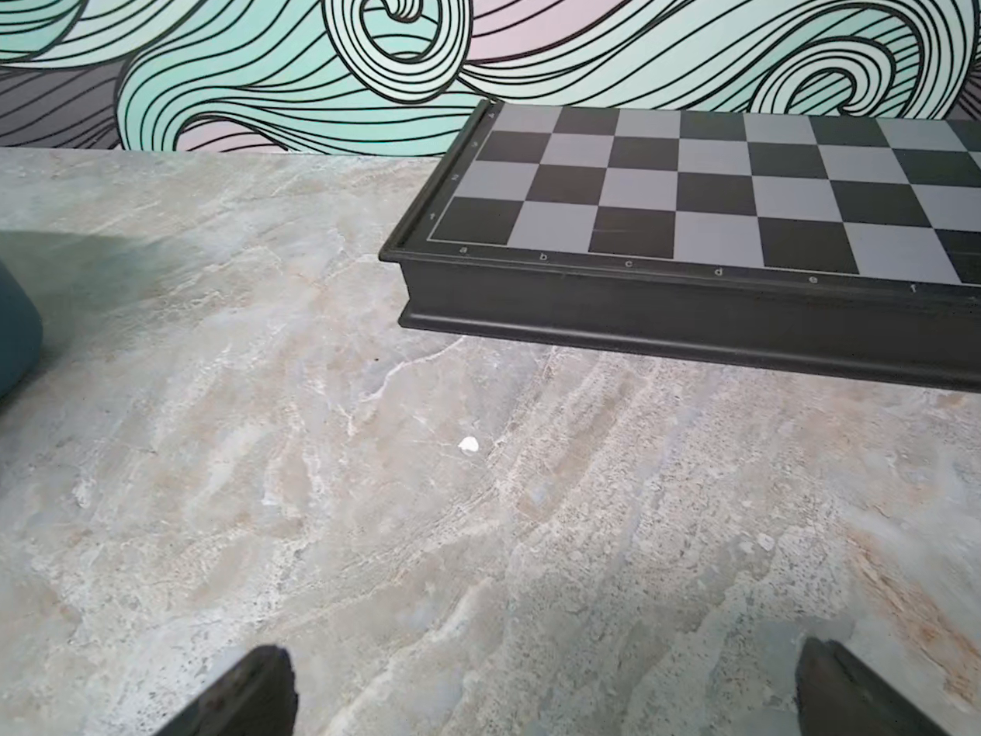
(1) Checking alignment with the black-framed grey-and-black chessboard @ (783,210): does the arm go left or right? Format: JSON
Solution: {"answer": "right"}
